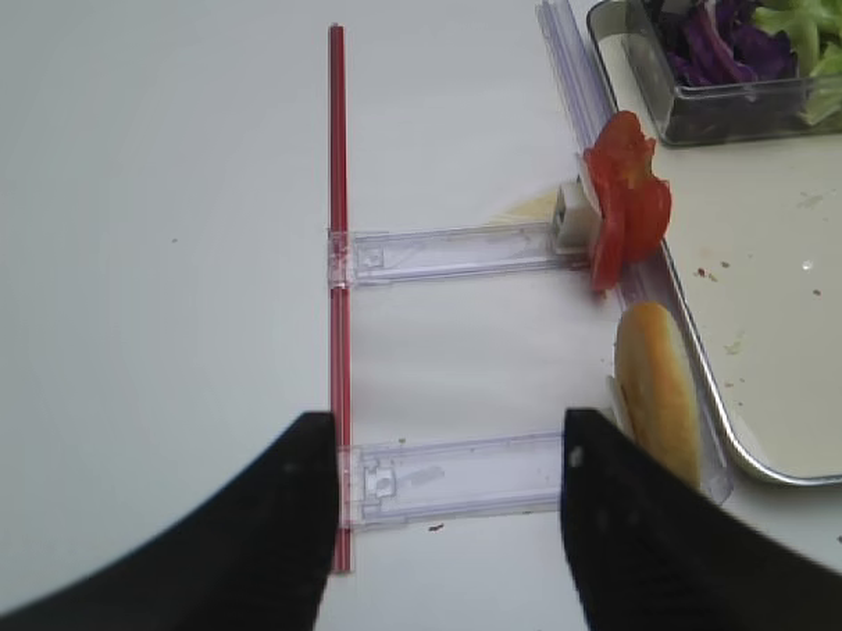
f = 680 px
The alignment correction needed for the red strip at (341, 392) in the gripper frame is 55 mm to the left and 106 mm down.
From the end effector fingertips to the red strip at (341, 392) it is 246 mm.
